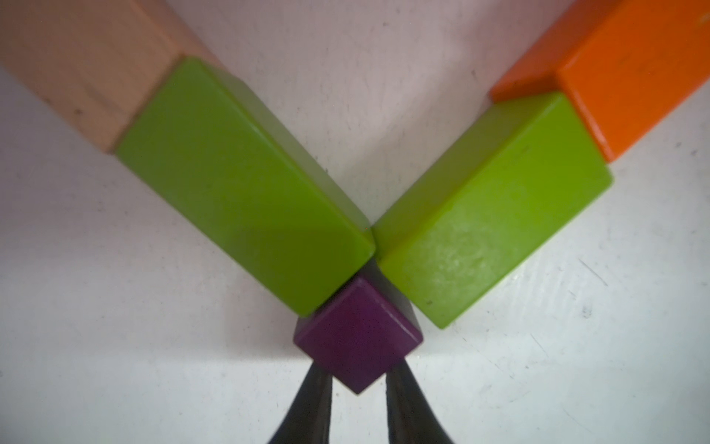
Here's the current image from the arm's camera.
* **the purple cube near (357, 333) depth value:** 76 millimetres.
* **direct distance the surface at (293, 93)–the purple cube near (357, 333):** 74 millimetres.
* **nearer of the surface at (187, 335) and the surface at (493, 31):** The surface at (493, 31).
